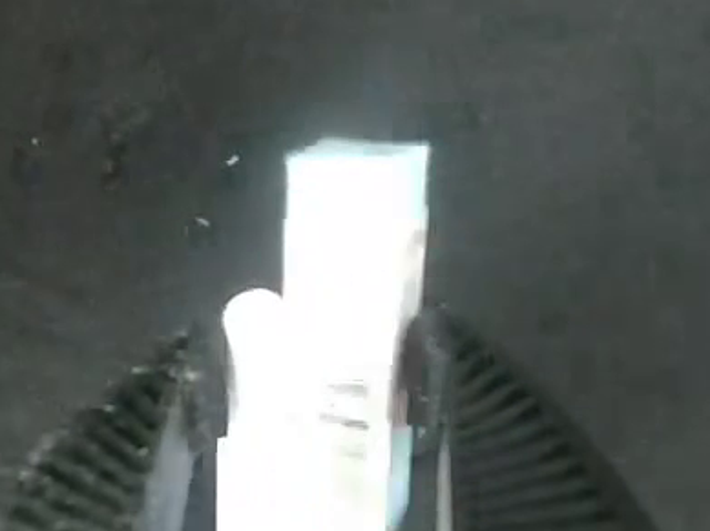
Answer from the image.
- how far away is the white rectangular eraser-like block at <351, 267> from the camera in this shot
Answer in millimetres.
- approximately 123 mm
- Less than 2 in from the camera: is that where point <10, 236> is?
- no
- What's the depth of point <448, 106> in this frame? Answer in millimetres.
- approximately 124 mm
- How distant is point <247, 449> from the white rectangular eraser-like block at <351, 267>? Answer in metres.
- approximately 0.038 m
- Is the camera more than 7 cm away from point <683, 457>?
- yes
